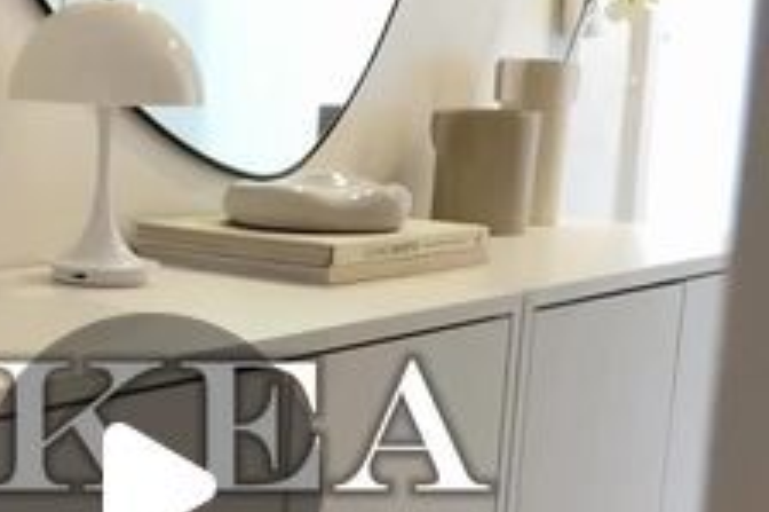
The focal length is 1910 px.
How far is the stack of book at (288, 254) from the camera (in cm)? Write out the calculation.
Endpoints: (135, 248), (488, 252)
Real span ≈ 33.7 cm
Span in pixels = √((488 − 135)² + (252 − 248)²) = 353 px
Distance from the camera = focal length × real span ÷ span in pixels = 1910 × 33.7 ÷ 353 = 182.3 cm
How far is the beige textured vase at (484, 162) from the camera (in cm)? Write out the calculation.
Endpoints: (492, 103), (492, 236)
Real span ≈ 15.6 cm
Span in pixels = 236 − 103 = 133 px
Distance from the camera = focal length × real span ÷ span in pixels = 1910 × 15.6 ÷ 133 = 224.0 cm
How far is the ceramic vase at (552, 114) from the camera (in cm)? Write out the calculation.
Endpoints: (535, 58), (535, 226)
Real span ≈ 21.3 cm
Span in pixels = 226 − 58 = 168 px
Distance from the camera = focal length × real span ÷ span in pixels = 1910 × 21.3 ÷ 168 = 242.2 cm
